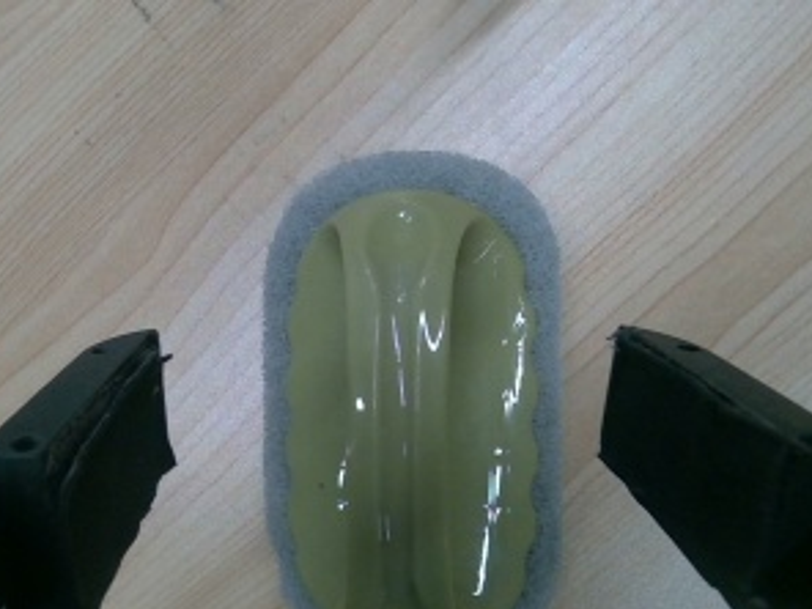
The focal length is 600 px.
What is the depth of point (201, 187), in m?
0.19
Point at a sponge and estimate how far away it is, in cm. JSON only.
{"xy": [418, 569], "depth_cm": 13.1}
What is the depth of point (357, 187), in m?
0.18
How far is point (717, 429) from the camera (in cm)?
7.6
